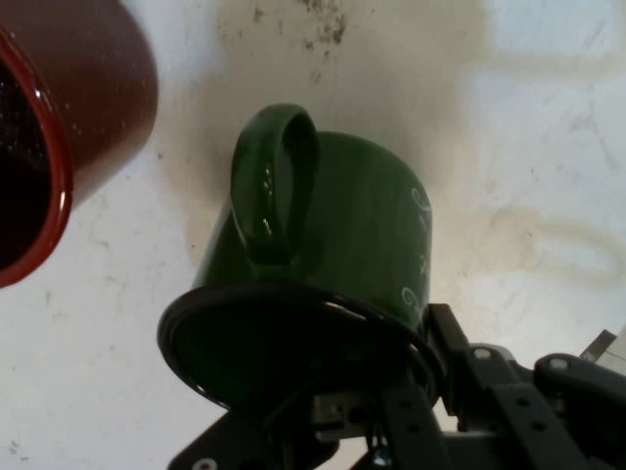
| green mug position in the image | 333,254 |
| excess range of the spot at pixel 416,170 relative to the spot at pixel 376,239 | 3.4 in |
